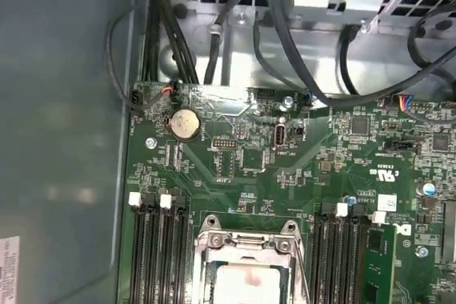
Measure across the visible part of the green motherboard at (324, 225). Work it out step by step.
Physical size ≈ 22.5 cm
Edge pixels: (122, 225), (443, 225)
Size in the image = 443 − 122 = 321 px
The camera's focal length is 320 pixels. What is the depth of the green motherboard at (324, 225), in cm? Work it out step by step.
Depth = focal length × physical size ÷ size in the image = 320 × 22.5 ÷ 321 = 22.4 cm
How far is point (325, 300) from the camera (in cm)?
21.9
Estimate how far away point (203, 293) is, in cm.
21.6
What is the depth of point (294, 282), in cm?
21.9
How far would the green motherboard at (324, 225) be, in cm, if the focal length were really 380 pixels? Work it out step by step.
Depth = focal length × physical size ÷ size in the image = 380 × 22.5 ÷ 321 = 26.6 cm
